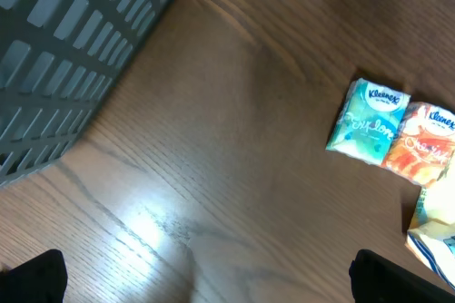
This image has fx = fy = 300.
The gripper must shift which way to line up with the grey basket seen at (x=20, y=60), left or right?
left
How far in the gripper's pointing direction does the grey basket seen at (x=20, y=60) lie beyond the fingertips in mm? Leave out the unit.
89
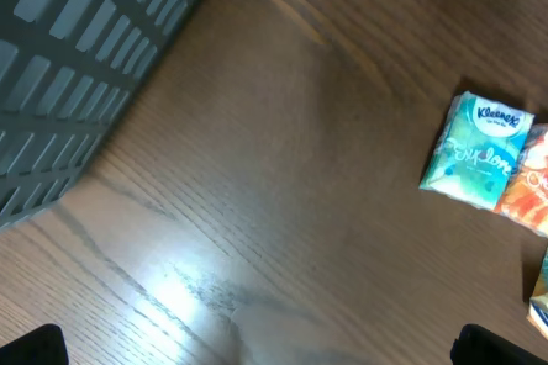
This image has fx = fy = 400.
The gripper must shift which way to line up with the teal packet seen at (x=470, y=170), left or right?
right
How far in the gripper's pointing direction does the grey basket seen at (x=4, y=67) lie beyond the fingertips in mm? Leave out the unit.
90
